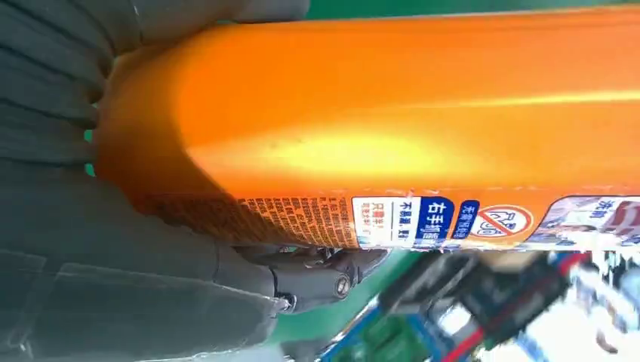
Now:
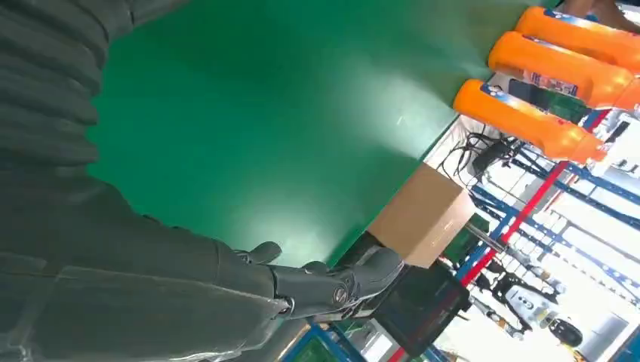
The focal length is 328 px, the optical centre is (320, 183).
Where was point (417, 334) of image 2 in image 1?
[501, 312]
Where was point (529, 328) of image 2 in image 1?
out of view
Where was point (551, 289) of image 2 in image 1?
out of view
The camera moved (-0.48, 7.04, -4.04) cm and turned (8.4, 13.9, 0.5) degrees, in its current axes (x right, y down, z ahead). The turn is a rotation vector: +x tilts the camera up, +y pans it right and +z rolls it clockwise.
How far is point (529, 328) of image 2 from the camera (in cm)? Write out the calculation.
Same point in image 1: out of view, so can't triangulate
Estimated depth ≈ 266.8 cm
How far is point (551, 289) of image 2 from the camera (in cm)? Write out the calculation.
Same point in image 1: out of view, so can't triangulate
Estimated depth ≈ 270.2 cm
